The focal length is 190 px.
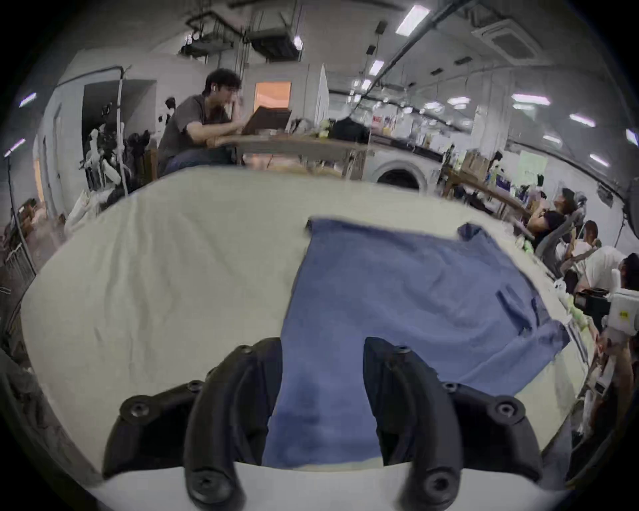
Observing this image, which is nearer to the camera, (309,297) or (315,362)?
(315,362)

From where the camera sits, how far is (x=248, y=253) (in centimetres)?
31.1

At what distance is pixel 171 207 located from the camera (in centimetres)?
41.7

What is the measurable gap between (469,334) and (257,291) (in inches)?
12.89

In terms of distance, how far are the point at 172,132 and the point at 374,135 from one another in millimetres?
1354

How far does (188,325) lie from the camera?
0.188 metres

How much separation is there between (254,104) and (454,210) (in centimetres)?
619.8

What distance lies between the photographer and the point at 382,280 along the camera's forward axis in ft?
0.974

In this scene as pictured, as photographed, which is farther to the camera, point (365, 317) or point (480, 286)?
point (480, 286)

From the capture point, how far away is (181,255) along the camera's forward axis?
11.00 inches

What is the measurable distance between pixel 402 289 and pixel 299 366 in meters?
0.201

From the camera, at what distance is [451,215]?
0.699 metres

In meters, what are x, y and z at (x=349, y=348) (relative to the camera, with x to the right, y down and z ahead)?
(0.035, 0.105, 0.198)

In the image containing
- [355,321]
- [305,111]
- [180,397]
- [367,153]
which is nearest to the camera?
[180,397]

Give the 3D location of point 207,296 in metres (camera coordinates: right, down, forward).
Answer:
(-0.153, 0.055, 0.228)

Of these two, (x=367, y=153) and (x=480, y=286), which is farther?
(x=367, y=153)

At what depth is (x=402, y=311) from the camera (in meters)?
0.249

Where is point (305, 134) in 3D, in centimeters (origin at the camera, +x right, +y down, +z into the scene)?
(-9.8, -81.5, 110.0)

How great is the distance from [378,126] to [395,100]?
6.993m

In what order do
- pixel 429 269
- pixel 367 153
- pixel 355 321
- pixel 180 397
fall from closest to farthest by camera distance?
pixel 180 397 → pixel 355 321 → pixel 429 269 → pixel 367 153

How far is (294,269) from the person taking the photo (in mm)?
294

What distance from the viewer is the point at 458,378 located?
0.161m

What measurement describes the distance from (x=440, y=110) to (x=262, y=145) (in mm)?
8375
